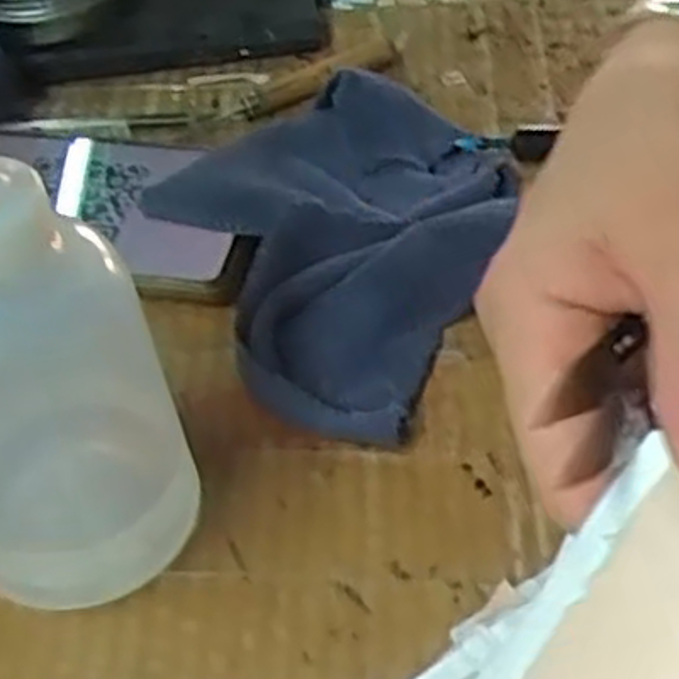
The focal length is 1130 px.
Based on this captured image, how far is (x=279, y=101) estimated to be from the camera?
0.454 meters

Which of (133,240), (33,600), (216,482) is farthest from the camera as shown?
(133,240)

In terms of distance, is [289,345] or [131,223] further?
[131,223]

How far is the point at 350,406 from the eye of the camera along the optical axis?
34.1 centimetres

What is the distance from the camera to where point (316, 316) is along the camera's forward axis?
0.354 m

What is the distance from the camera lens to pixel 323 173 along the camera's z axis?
1.321ft

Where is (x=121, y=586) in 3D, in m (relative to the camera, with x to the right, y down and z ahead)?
(-0.057, 0.065, 0.300)

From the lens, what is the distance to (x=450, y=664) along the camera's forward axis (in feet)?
0.910

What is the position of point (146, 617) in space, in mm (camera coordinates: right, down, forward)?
(-51, 73, 301)

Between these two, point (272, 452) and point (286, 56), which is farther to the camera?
point (286, 56)

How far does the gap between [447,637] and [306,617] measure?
37 mm

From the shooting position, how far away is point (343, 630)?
29.4 centimetres

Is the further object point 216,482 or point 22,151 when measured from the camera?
point 22,151

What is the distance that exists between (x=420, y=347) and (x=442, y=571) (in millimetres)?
80

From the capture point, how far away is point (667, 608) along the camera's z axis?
0.212 meters

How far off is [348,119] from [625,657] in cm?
25.2

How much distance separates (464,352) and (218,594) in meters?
0.111

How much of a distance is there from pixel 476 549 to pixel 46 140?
238 mm

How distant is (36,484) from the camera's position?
273mm

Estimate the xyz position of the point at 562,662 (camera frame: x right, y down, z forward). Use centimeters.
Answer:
(4.3, 6.2, 22.0)

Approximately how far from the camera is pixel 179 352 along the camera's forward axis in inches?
14.64

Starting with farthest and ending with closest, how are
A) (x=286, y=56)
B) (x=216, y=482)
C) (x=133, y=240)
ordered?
(x=286, y=56) → (x=133, y=240) → (x=216, y=482)

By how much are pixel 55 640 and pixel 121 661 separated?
0.064ft
